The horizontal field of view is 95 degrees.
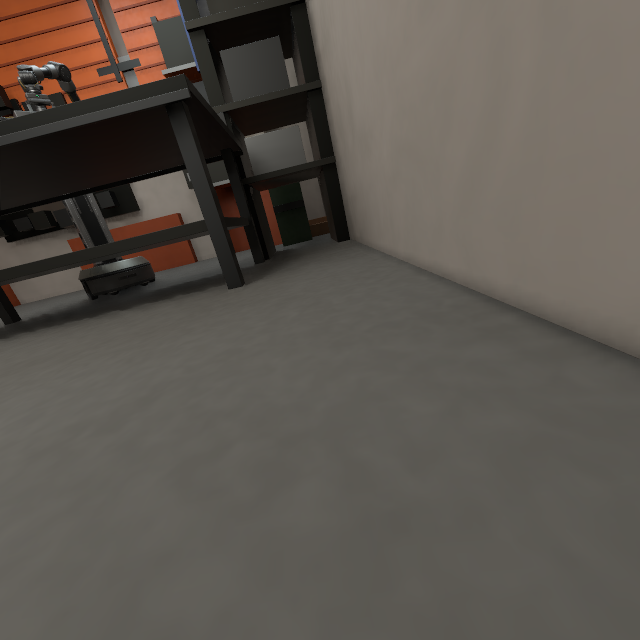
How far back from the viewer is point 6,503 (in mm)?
347

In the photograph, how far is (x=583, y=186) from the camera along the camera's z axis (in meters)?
0.345

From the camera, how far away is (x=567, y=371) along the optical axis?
1.108 feet

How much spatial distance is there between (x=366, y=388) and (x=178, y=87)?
1315mm

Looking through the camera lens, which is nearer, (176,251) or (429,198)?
(429,198)

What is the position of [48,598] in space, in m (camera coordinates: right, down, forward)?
(-0.217, 0.223, 0.232)

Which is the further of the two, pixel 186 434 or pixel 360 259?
pixel 360 259

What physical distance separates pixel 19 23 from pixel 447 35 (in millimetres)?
5255

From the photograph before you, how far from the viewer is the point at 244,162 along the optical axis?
2.160 m

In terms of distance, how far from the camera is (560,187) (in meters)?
0.375

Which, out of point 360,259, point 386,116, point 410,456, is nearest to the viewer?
point 410,456

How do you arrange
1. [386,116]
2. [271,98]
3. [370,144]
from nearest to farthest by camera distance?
[386,116], [370,144], [271,98]

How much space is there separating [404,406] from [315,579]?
194mm

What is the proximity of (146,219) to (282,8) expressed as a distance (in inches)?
128.94

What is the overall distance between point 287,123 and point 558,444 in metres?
2.860

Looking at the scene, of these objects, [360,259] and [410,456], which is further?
[360,259]

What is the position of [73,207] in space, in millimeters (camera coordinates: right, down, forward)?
(-2034, -928, 2391)

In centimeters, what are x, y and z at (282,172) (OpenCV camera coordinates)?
(-26.6, -104.8, 205.8)

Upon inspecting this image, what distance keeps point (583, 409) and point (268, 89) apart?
2.427 meters

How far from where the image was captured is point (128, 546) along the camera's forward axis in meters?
0.258

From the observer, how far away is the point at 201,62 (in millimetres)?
1852

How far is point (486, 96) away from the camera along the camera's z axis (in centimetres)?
46.8

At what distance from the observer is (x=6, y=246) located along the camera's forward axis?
163.02 inches
